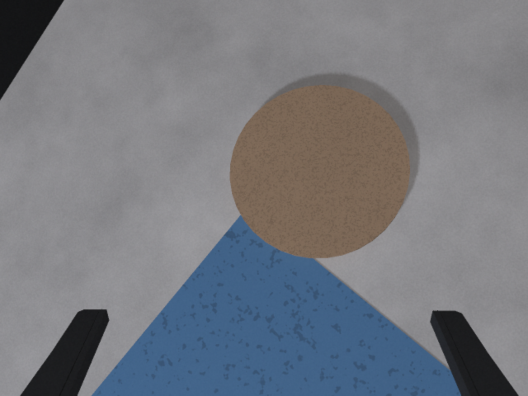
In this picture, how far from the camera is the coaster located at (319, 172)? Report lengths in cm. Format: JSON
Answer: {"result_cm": 21.9}
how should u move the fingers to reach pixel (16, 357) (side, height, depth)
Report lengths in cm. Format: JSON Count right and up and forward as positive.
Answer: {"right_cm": -13.0, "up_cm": -10.4, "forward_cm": 7.5}
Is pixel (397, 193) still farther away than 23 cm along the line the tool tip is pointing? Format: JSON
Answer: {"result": false}
